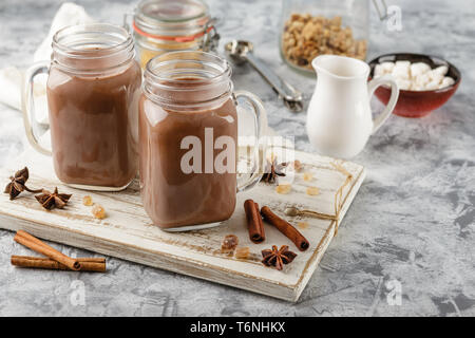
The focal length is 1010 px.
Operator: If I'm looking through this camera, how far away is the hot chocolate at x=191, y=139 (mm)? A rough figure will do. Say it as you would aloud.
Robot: Seven hundred fifty-seven millimetres
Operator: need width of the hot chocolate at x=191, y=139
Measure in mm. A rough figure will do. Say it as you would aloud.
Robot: Ninety millimetres
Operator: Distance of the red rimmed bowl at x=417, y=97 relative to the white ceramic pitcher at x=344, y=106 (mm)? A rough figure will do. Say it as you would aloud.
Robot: One hundred six millimetres
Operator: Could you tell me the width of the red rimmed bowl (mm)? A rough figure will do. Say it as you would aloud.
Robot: Eighty-four millimetres
